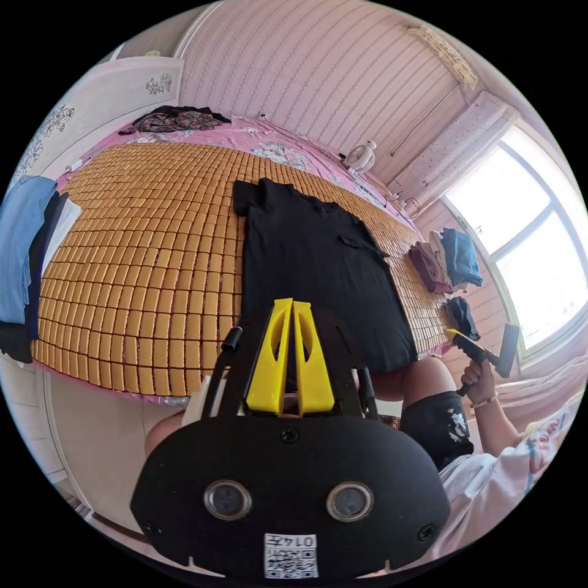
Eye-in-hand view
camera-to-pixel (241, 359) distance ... 8 cm
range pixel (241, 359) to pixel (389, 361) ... 39 cm
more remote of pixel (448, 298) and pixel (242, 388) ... pixel (448, 298)
